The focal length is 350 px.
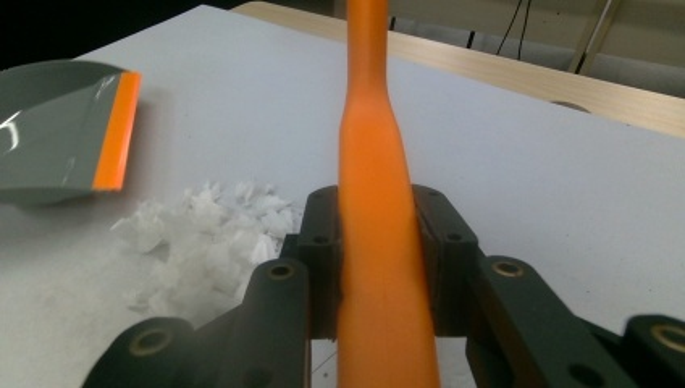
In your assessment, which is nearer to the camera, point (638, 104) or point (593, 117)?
point (593, 117)

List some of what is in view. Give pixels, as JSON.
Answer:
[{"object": "orange brush", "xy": [375, 201]}]

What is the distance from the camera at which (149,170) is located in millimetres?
291

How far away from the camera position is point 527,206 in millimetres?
235

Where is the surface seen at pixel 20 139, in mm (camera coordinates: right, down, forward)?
(-296, -49, 321)

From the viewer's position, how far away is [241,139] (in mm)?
310

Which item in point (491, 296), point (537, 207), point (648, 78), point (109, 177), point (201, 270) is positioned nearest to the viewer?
point (491, 296)

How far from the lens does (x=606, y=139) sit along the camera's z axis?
273mm

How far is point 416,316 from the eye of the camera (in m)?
0.074

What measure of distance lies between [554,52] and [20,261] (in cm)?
149.9

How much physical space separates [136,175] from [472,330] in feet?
0.963

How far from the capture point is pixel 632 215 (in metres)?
0.223

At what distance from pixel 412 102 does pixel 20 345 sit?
326 mm

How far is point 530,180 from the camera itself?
0.250 m

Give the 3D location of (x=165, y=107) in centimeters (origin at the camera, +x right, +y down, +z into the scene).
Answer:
(-18.1, -8.8, 35.8)

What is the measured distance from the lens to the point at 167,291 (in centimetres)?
20.7

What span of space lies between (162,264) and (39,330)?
0.234ft

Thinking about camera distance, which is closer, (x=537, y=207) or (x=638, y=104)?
(x=537, y=207)
